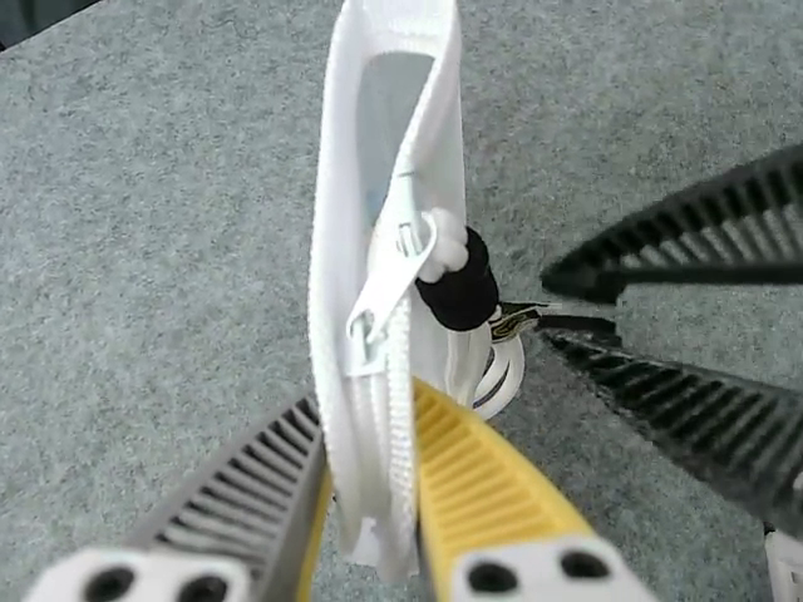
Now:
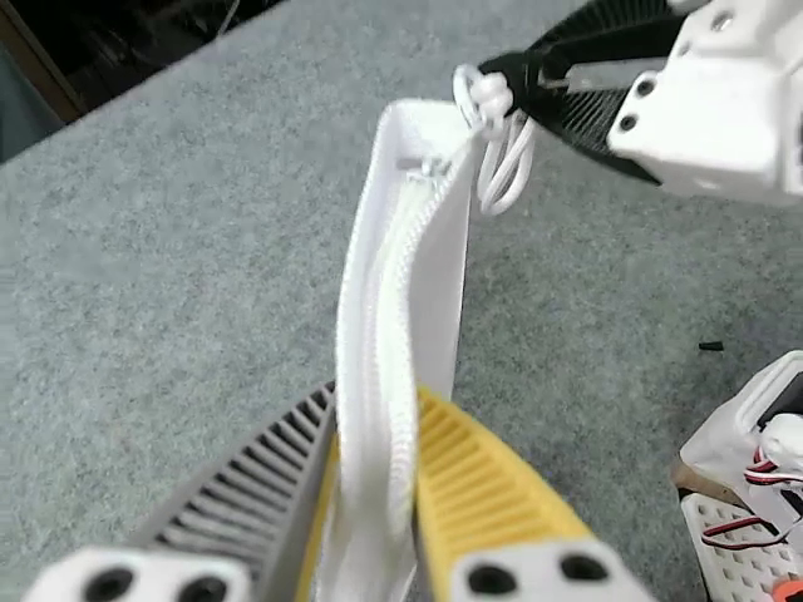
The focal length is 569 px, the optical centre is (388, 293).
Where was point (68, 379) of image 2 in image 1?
[92, 301]
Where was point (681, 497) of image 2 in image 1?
[766, 532]
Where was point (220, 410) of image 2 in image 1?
[254, 360]
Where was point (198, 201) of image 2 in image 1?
[245, 104]
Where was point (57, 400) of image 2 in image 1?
[79, 324]
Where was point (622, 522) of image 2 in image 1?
[692, 551]
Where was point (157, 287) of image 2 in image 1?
[193, 206]
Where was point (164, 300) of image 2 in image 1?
[201, 222]
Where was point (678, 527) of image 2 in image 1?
[754, 566]
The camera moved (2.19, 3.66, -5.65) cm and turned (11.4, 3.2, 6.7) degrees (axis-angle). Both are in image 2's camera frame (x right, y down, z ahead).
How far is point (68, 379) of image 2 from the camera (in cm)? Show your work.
Match in image 1: (92, 301)
Lens distortion: small
Without the rotation = (92, 301) rotated by (-11.4, -3.2, -6.7) degrees = (51, 457)
Shift in y = 457 - 379 = 78 px
Pixels from centre = 457 - 293 = 164 px
Depth = (focal length × move down - pixels from centre × move ahead) / shift = (569 × 3.66 - 164 × (-5.65)) / 78 = (2082.54 - (-926.6)) / 78 = 3009.14 / 78 = 38.6 cm
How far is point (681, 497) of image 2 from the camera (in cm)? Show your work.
Match in image 1: (766, 532)
Lens distortion: small
Without the rotation = (766, 532) rotated by (-11.4, -3.2, -6.7) degrees = (790, 617)
Shift in y = 617 - 497 = 120 px
Pixels from centre = 617 - 293 = 324 px
Depth = (focal length × move down - pixels from centre × move ahead) / shift = (569 × 3.66 - 324 × (-5.65)) / 120 = (2082.54 - (-1830.6)) / 120 = 3913.14 / 120 = 32.6 cm
